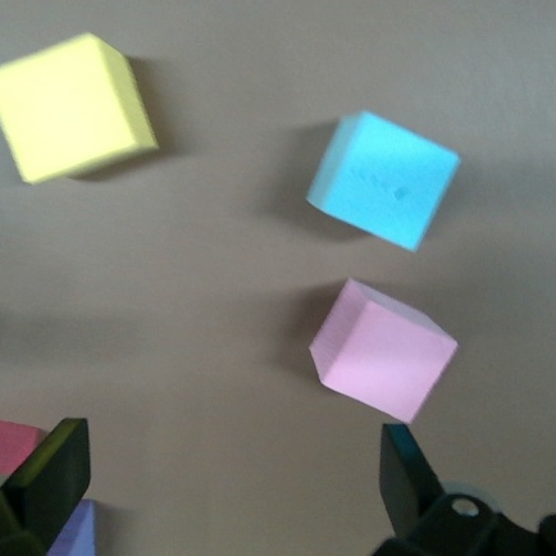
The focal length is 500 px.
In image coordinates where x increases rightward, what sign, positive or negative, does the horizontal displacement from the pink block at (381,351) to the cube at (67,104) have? negative
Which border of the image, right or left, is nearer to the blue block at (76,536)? left
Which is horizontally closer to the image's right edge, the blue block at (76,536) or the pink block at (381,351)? the pink block
